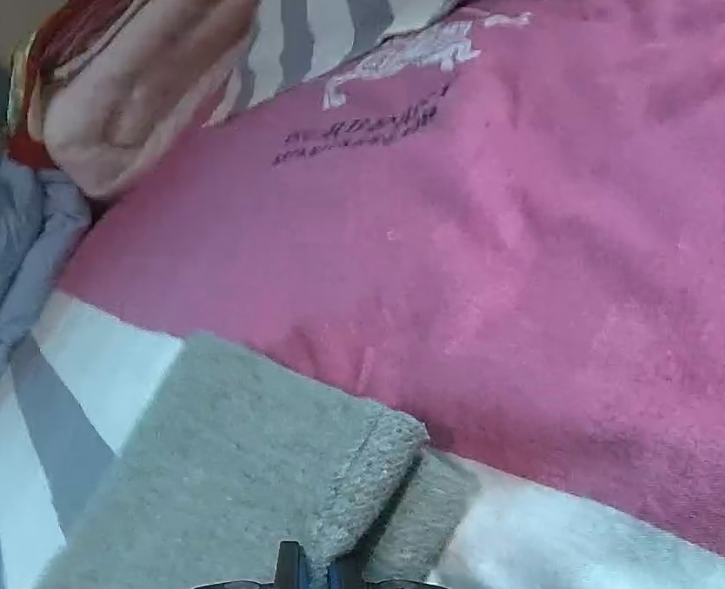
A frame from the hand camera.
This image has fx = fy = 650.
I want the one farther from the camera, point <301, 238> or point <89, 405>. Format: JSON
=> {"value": "point <89, 405>"}
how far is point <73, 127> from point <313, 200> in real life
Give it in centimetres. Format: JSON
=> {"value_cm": 59.8}
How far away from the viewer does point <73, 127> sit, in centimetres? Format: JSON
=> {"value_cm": 77.5}
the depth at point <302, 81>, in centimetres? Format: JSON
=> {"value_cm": 53.1}
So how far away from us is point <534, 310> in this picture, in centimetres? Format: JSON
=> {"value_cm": 16.8}
